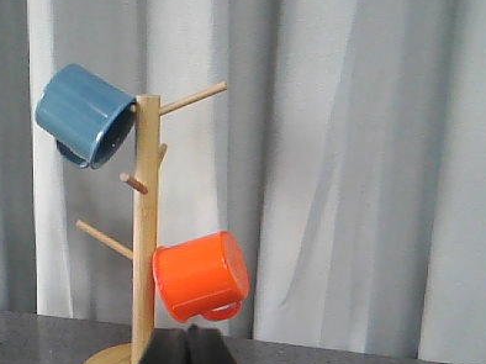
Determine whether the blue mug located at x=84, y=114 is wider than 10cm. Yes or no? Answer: No
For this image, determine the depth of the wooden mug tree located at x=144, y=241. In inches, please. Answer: 22.3in
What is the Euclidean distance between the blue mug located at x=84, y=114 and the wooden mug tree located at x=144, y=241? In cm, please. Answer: 12.8cm
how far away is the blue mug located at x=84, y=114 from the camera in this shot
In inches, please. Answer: 20.5in
